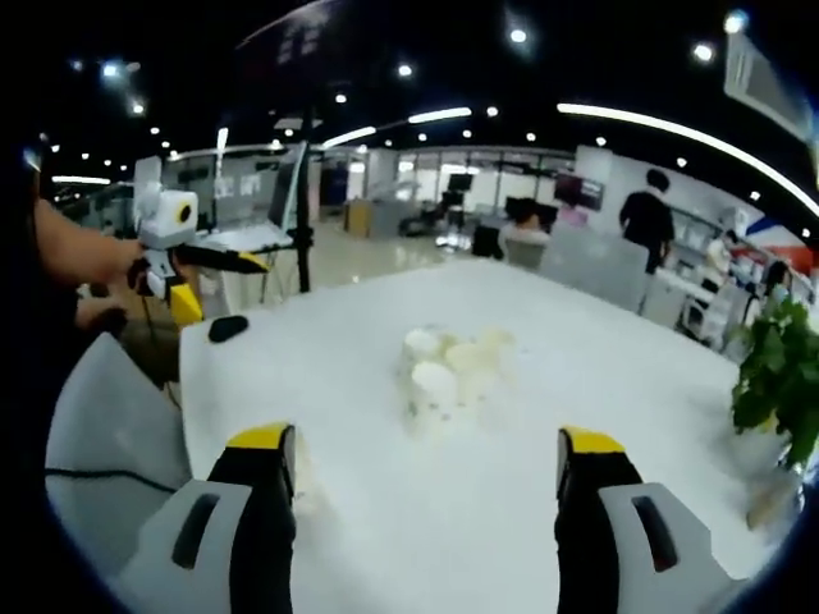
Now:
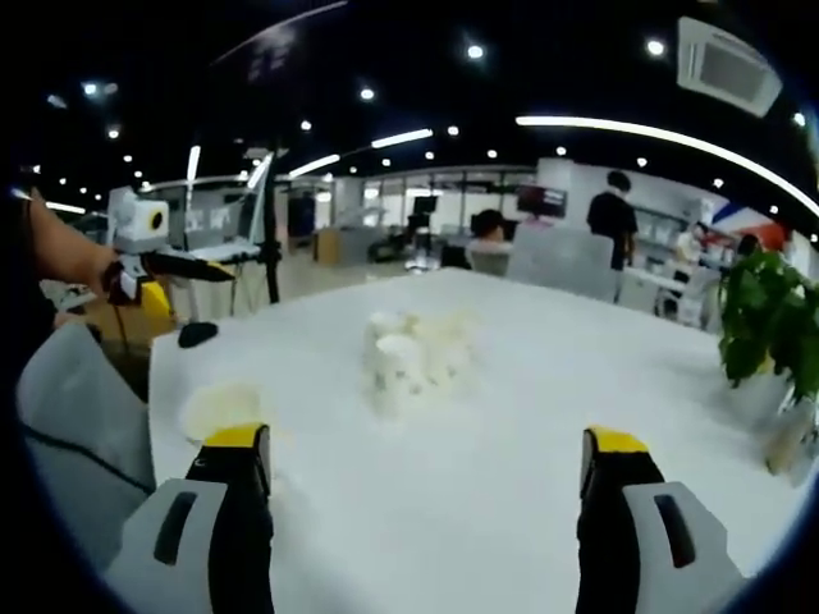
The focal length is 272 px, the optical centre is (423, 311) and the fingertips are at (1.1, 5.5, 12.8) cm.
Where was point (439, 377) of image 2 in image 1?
[469, 399]
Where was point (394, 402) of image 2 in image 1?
[424, 418]
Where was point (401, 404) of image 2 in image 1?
[430, 421]
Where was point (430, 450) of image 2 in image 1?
[455, 470]
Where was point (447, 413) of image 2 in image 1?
[473, 433]
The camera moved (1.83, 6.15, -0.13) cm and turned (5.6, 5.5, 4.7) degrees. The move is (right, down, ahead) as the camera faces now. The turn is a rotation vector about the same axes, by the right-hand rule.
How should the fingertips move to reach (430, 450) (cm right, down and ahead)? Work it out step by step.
In image 1: (455, 470)
Lens distortion: too large to triangulate
Depth by eye ≈ 24.6 cm
Right of the camera ≈ 0.7 cm
Down from the camera ≈ 14.0 cm
From the fingertips = (right, down, depth) - fingertips = (0.7, 14.0, 24.6) - (1.1, 5.5, 12.8) = (-0.4, 8.5, 11.8) cm
Between the fingers? no
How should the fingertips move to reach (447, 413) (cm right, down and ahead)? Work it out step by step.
In image 1: (473, 433)
Lens distortion: too large to triangulate
Depth by eye ≈ 30.5 cm
Right of the camera ≈ 2.8 cm
Down from the camera ≈ 12.2 cm
From the fingertips = (right, down, depth) - fingertips = (2.8, 12.2, 30.5) - (1.1, 5.5, 12.8) = (1.7, 6.7, 17.7) cm
Between the fingers? no
